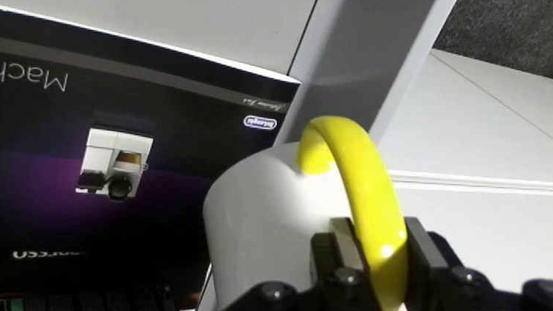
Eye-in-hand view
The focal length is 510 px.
[request] how far between the black booklet at (29, 143) and the white mug at (258, 217)
Options: 8.8 centimeters | 14.5 centimeters
[reply] 14.5 centimeters
[request] Looking at this photo, what's the depth of the white mug at (258, 217)?
Options: 12.8 centimeters | 19.3 centimeters
[reply] 19.3 centimeters
[request] Measure how much further back the point at (74, 230) is relative to the black booklet at (29, 143).
Options: 9.3 centimeters | 4.5 centimeters
[reply] 4.5 centimeters
[request] I need to know which of the point at (342, 54) and the point at (523, 7) is farther from the camera.
Options: the point at (523, 7) | the point at (342, 54)
[reply] the point at (523, 7)
